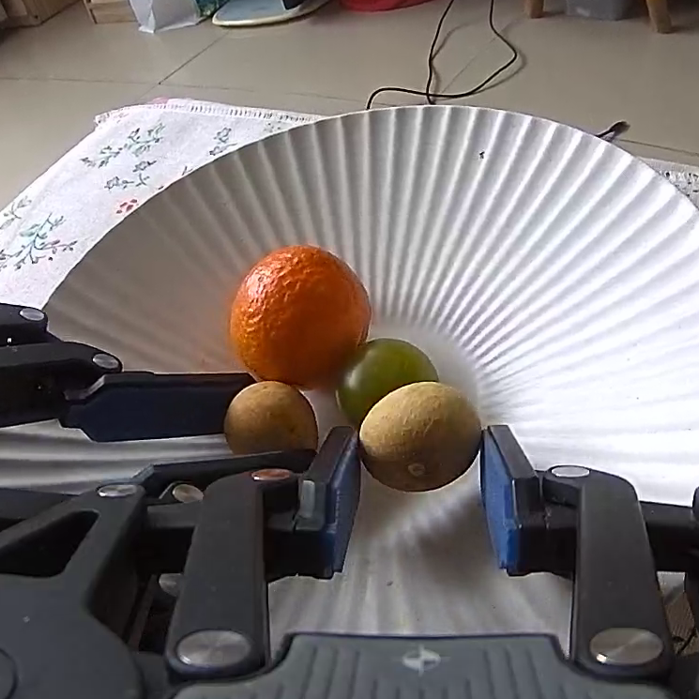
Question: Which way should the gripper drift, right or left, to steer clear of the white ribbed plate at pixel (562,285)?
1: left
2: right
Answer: 1

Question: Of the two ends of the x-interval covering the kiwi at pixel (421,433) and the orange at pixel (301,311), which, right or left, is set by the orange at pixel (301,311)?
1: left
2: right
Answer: 1

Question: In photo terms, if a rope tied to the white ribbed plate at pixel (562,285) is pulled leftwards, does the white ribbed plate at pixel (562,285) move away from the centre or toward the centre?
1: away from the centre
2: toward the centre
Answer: 2

